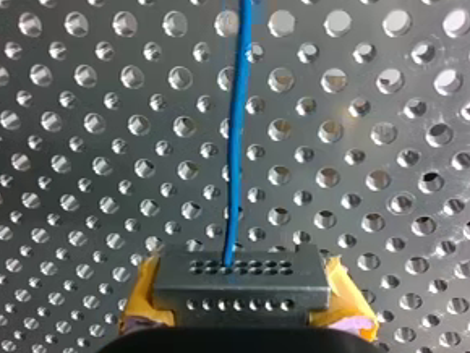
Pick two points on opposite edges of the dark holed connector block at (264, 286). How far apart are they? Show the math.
Real size ≈ 4.1 cm
Edges: (154, 286), (329, 286)
Apparent size = 329 − 154 = 175 px
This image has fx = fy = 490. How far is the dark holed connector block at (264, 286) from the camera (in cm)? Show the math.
Distance = focal length × real size ÷ apparent size = 490 × 4.1 ÷ 175 = 11.5 cm
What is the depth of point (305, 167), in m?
0.20
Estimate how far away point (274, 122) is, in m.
0.20
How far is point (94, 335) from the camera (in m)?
0.27
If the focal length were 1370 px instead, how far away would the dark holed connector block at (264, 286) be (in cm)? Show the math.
Distance = focal length × real size ÷ apparent size = 1370 × 4.1 ÷ 175 = 32.1 cm
